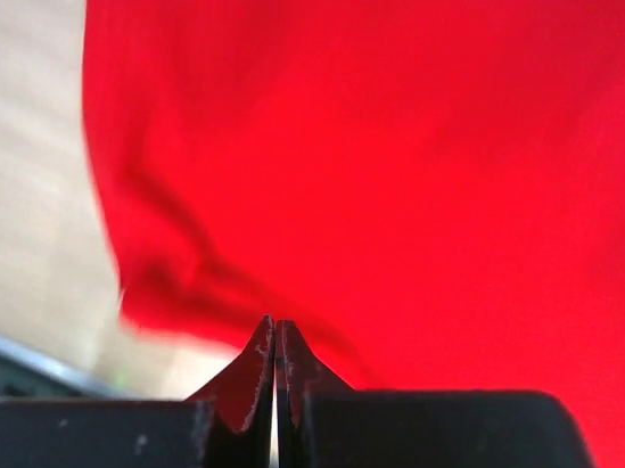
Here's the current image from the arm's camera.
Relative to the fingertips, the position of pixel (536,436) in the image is lower.
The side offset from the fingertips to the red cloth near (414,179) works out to 6.8 cm right.
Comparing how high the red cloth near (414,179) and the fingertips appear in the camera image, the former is higher.
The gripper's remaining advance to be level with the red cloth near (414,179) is 9.8 cm.
